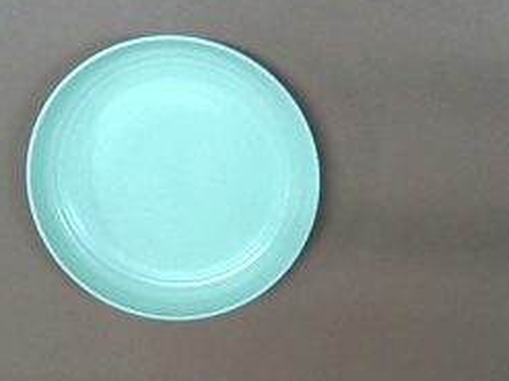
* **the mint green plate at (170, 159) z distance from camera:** 0.559 m.
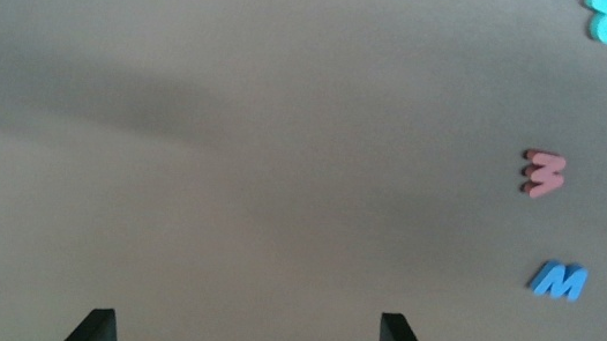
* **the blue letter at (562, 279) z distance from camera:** 0.360 m.
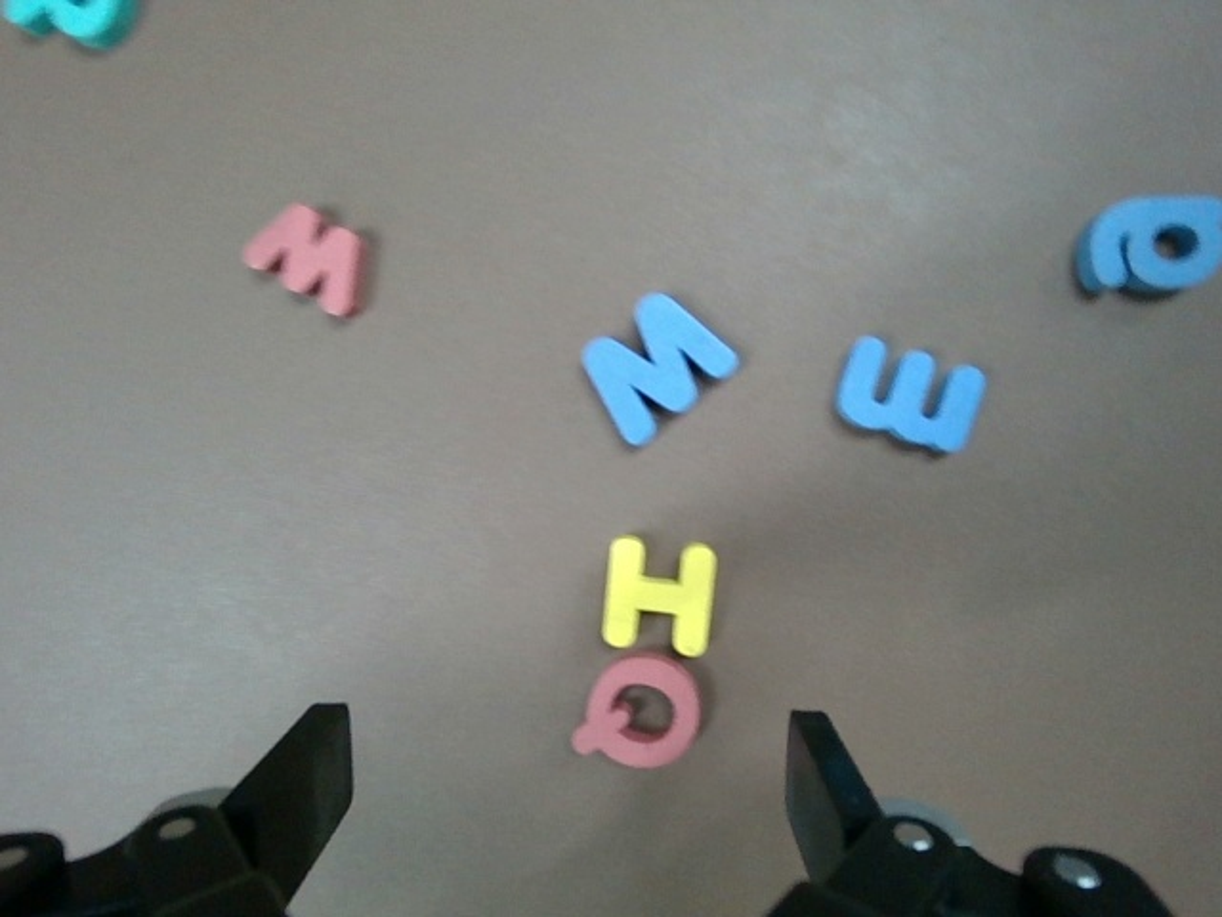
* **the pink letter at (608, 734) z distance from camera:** 0.215 m.
